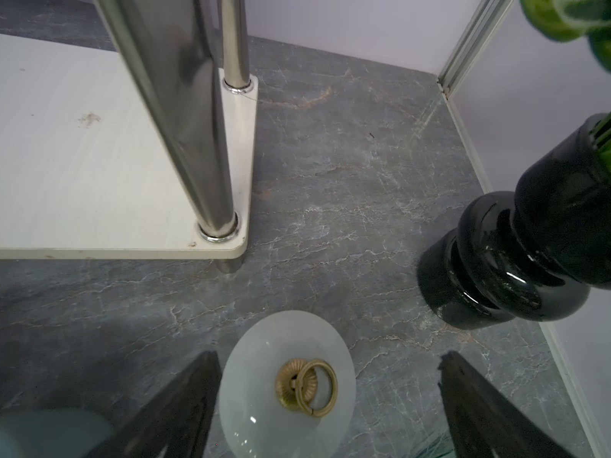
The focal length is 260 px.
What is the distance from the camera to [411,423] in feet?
0.697

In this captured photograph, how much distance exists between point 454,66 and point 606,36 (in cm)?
45.7

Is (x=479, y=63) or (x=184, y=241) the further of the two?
(x=479, y=63)

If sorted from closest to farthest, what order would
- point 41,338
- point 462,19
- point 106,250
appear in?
point 106,250 < point 41,338 < point 462,19

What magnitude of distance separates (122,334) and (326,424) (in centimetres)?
17.2

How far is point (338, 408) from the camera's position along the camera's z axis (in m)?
0.144

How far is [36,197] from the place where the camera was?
186mm

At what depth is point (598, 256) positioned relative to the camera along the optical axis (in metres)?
0.134

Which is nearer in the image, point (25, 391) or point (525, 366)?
point (25, 391)

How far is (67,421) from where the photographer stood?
0.617 feet

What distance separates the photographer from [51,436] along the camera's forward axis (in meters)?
0.183

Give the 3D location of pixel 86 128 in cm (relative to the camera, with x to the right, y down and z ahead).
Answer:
(-17.3, -7.5, 21.8)

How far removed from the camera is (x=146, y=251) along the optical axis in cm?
18.3

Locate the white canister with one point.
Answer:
(252, 376)

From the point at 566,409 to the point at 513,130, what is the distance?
0.333 meters

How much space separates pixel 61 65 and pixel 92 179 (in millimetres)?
132

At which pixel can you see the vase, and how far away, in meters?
[514, 258], 0.180 meters

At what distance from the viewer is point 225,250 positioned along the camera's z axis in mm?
189

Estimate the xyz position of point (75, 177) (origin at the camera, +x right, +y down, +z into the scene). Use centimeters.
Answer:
(-16.3, -3.4, 19.7)
